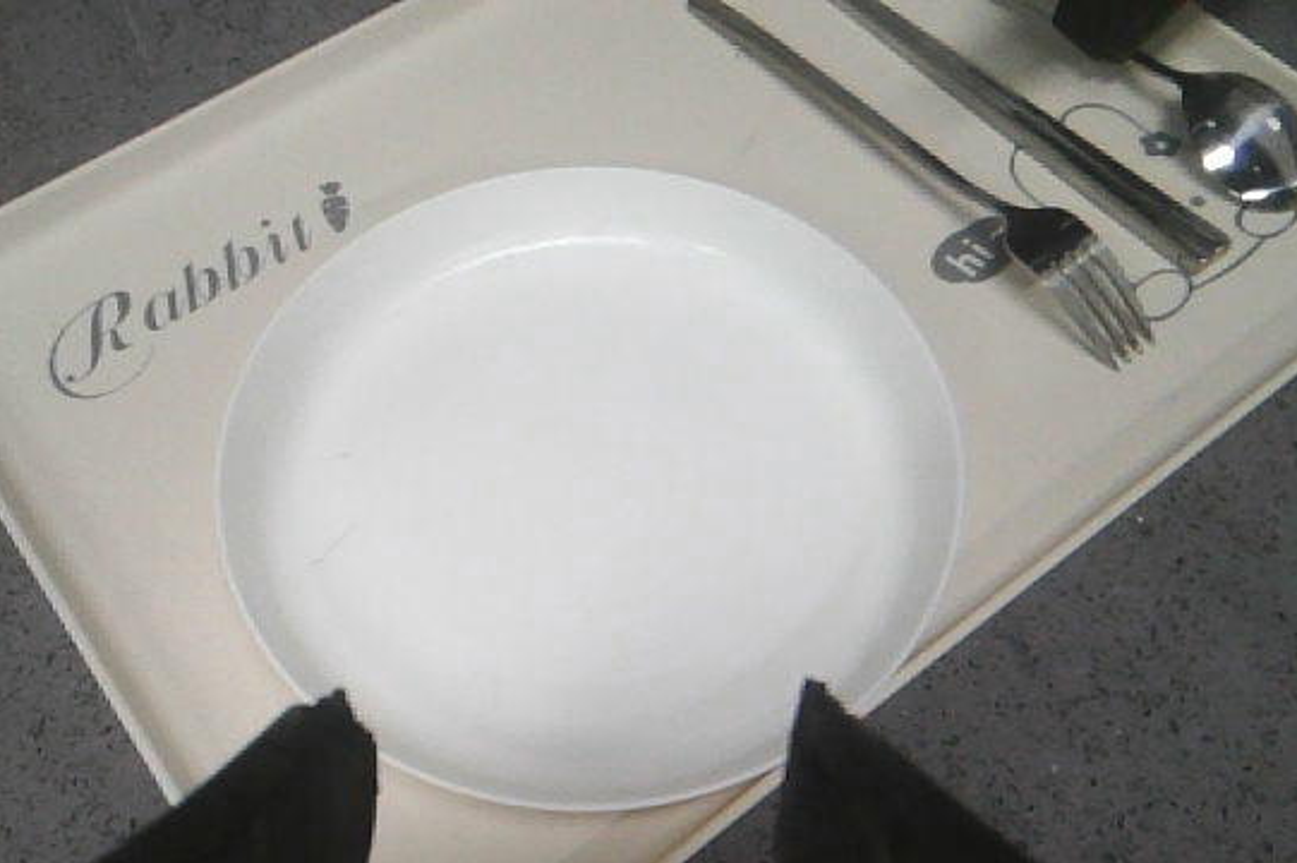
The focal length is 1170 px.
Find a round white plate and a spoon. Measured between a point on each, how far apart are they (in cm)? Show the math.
Round white plate: pixel (590, 456), depth ≈ 31.1 cm
Spoon: pixel (1247, 130), depth ≈ 35.1 cm
Offset in the image plane ≈ 21.9 cm
Depth offset = 35.1 - 31.1 = 4.0 cm
Straight-line distance = sqrt(offset in the image plane^2 + depth offset^2) = sqrt(21.9^2 + 4.0^2) = 22.3 cm
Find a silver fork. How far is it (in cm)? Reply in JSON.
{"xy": [1048, 240], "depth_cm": 32.9}
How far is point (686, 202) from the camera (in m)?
0.336
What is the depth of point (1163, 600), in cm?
28.7
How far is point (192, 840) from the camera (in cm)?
8.7
